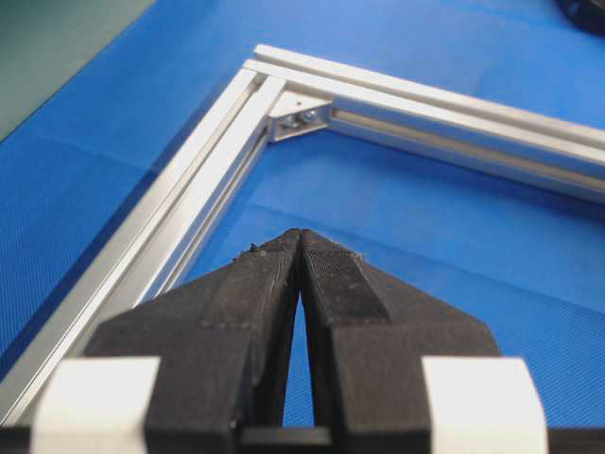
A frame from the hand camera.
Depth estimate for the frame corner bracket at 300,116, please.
36.3 centimeters
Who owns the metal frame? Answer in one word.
Unknown
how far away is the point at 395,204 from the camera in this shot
33.1 centimeters
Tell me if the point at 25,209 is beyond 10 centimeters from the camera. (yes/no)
yes
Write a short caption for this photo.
Metal frame corner on a blue surface
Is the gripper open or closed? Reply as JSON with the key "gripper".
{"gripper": "closed"}
